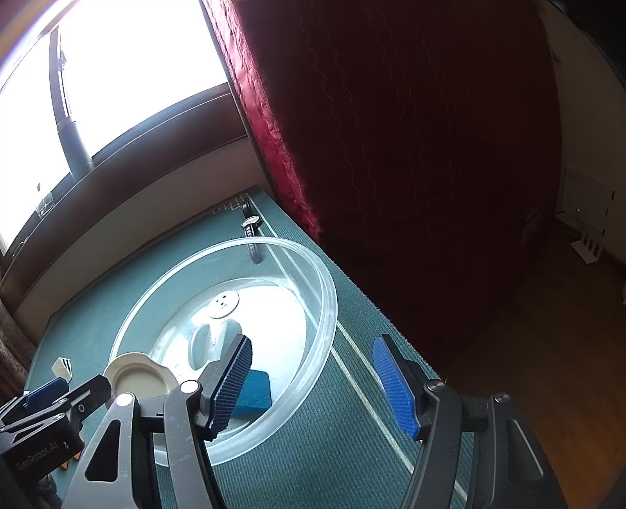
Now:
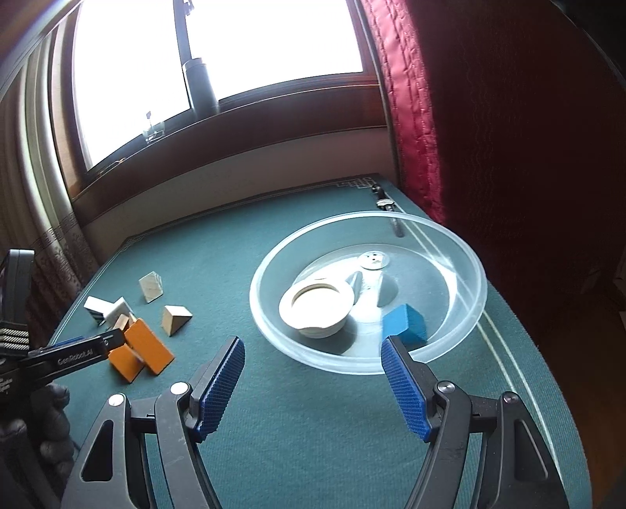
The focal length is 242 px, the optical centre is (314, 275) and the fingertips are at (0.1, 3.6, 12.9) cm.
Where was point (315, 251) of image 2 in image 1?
[174, 304]
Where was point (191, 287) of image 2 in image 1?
[88, 367]
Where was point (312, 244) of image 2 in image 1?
[170, 297]
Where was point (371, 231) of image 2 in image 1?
[228, 265]
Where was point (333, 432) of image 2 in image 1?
out of view
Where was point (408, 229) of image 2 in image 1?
[268, 249]
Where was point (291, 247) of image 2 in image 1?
[145, 310]
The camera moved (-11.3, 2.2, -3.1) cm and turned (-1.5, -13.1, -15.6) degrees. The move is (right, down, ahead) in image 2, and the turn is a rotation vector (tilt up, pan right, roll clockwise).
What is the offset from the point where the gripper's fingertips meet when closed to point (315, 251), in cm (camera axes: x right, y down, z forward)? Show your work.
Same point in image 1: (174, 304)
Lens distortion: too large to triangulate
Depth ≈ 30.7 cm
Right of the camera = (x - centre x) × depth / focal length = (315 - 314) × 30.7 / 242 = 0.1 cm
Down from the camera = (y - centre y) × depth / focal length = (251 - 275) × 30.7 / 242 = -3.0 cm
From the fingertips = (right, down, depth) - fingertips = (0.1, -3.0, 30.7) - (0.1, 3.6, 12.9) = (0.0, -6.6, 17.8) cm
Between the fingers? no
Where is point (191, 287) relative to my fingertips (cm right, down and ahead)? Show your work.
Same point in image 1: (88, 367)
Lens distortion: too large to triangulate
Depth ≈ 31.4 cm
Right of the camera ≈ -17.7 cm
Down from the camera ≈ 1.7 cm
From the fingertips = (right, down, depth) - fingertips = (-17.7, 1.7, 31.4) - (0.1, 3.6, 12.9) = (-17.8, -1.9, 18.5) cm
Between the fingers? no
